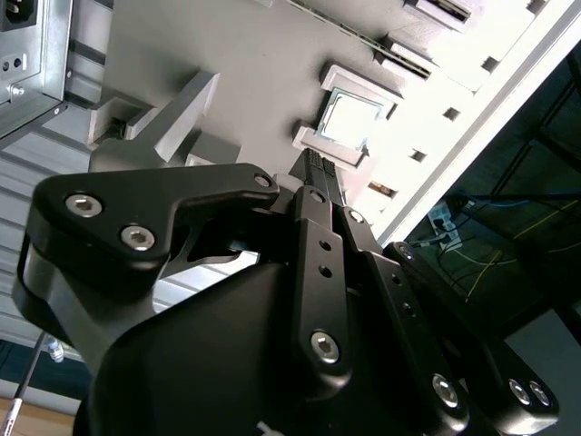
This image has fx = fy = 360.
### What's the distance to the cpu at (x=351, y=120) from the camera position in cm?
about 25.7 cm

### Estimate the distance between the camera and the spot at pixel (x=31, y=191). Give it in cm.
about 32.7 cm

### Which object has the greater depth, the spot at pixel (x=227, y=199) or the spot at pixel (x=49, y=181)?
the spot at pixel (x=227, y=199)

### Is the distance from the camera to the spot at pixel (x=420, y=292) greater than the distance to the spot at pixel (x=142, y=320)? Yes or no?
yes

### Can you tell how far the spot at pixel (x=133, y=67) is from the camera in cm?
about 25.3 cm

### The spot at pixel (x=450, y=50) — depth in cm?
about 24.2 cm

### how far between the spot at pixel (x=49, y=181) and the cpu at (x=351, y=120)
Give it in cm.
about 21.5 cm

